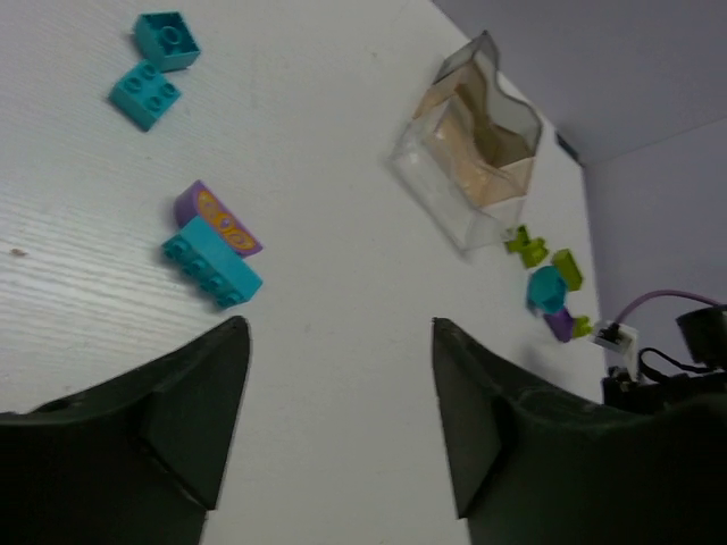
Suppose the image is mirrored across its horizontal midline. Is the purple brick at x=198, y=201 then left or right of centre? Left.
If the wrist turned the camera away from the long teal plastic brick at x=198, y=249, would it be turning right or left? Right.
